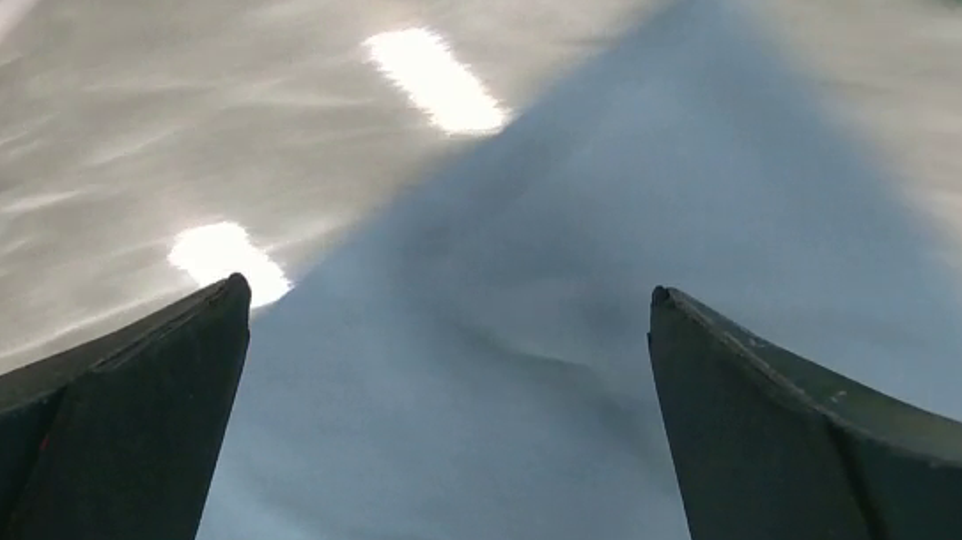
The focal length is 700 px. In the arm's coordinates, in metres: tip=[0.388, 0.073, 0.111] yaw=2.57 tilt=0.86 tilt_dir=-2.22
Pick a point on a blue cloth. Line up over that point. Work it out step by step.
Blue cloth: pixel (445, 468)
Spot straight below the gripper: (438, 260)
Gap right in the image: about 0.004 m
Gap up in the image: about -0.076 m
Image right, in the arm's axes = (cos(yaw), sin(yaw)) = (cos(2.57), sin(2.57)) = (-0.841, 0.541)
Image up, in the arm's axes = (-sin(yaw), cos(yaw)) = (-0.541, -0.841)
Move = gap right * image right + gap up * image up = 0.004 * (-0.841, 0.541) + (-0.076) * (-0.541, -0.841) = (0.038, 0.066) m
New position = tip + move = (0.388, 0.073) + (0.038, 0.066) = (0.426, 0.139) m
Length of the move = sqrt(0.038^2 + 0.066^2) = 0.076 m
Lined up before moving (within 0.02 m)? 0.076 >= 0.02, so no
